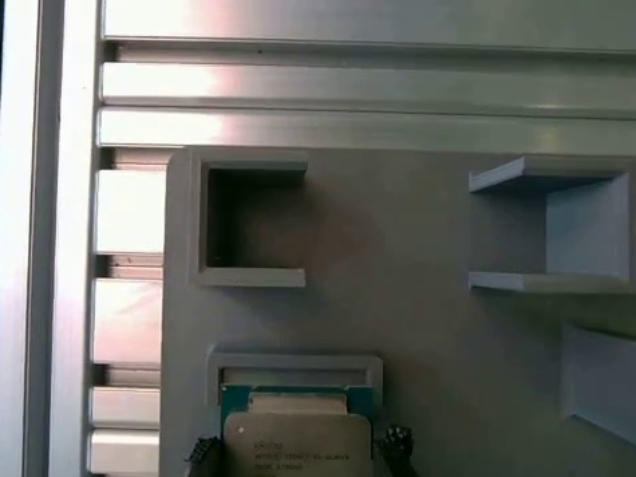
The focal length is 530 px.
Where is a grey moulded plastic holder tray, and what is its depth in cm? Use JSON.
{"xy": [552, 217], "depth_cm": 18.2}
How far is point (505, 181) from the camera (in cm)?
16.4
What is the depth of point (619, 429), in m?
0.159
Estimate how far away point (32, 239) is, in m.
0.195
